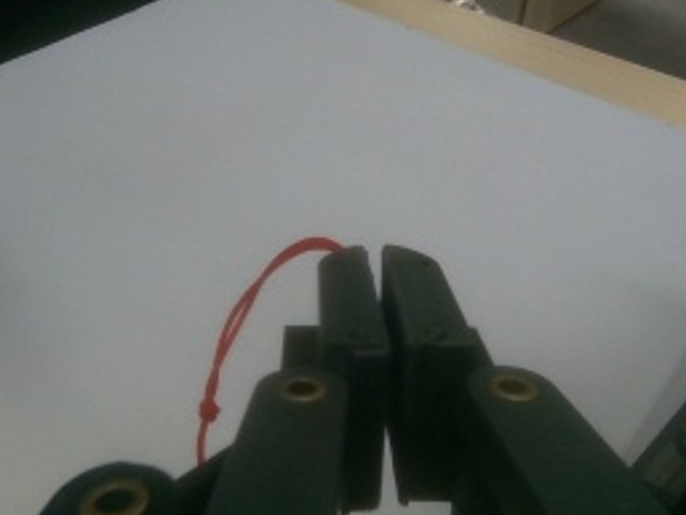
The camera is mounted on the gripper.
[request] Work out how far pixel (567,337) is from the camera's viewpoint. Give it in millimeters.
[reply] About 257 millimeters.
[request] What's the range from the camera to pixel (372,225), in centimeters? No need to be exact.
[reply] 30 centimeters, roughly.
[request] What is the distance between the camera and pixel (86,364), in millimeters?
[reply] 247 millimeters from the camera.
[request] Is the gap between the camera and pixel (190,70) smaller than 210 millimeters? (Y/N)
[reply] N
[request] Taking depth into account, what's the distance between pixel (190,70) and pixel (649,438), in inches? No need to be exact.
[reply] I get 14 inches.
